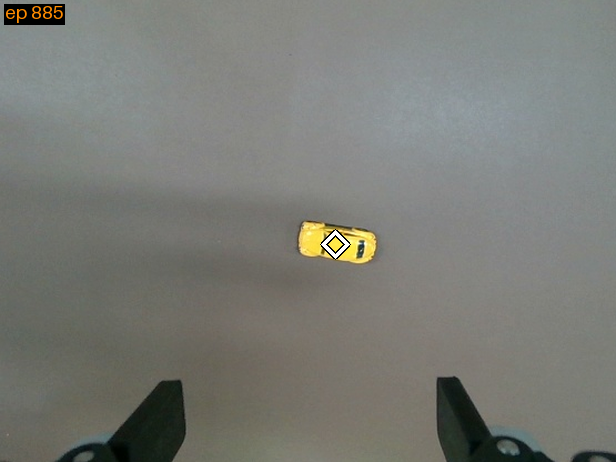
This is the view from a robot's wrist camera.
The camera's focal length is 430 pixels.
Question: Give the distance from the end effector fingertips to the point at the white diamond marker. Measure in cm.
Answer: I estimate 40.7 centimetres.

